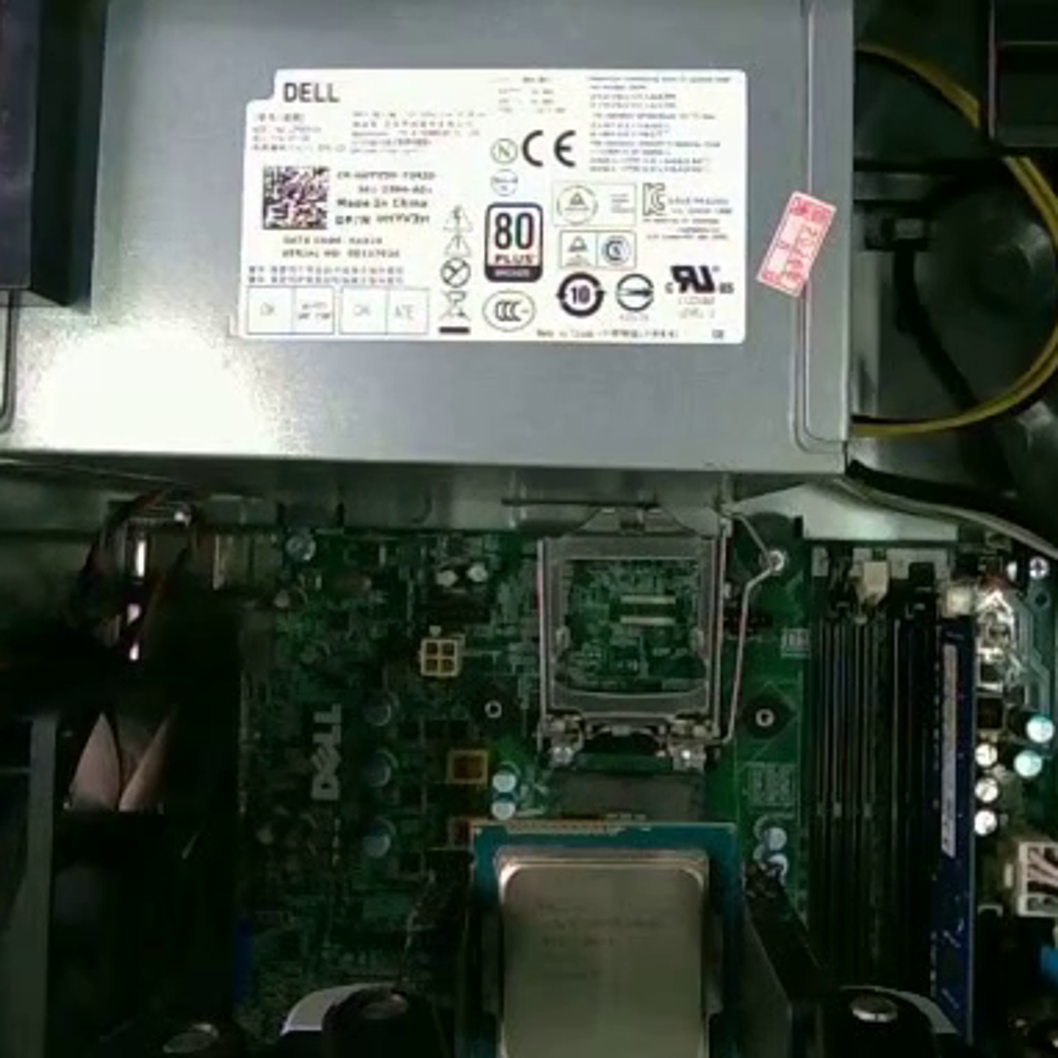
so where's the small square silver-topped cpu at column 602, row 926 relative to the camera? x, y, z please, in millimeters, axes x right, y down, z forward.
(8, 60, 151)
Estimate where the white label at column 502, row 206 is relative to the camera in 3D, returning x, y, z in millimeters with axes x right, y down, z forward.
(-6, -44, 169)
